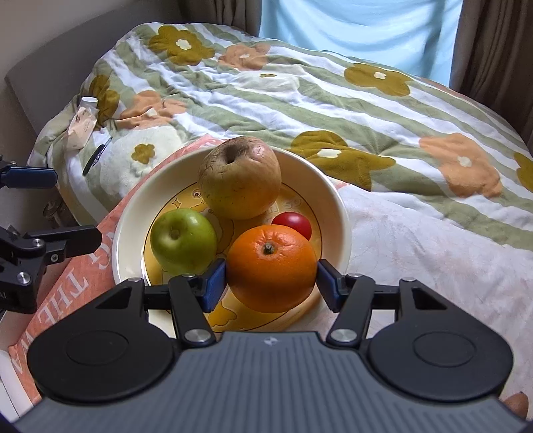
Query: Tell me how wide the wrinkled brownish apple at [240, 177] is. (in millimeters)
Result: approximately 68 millimeters
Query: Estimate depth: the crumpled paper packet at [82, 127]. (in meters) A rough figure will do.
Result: approximately 0.64 meters
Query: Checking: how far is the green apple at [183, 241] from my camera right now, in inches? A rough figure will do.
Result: approximately 7 inches
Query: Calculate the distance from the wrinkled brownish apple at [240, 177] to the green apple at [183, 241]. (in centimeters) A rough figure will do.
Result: approximately 6 centimeters
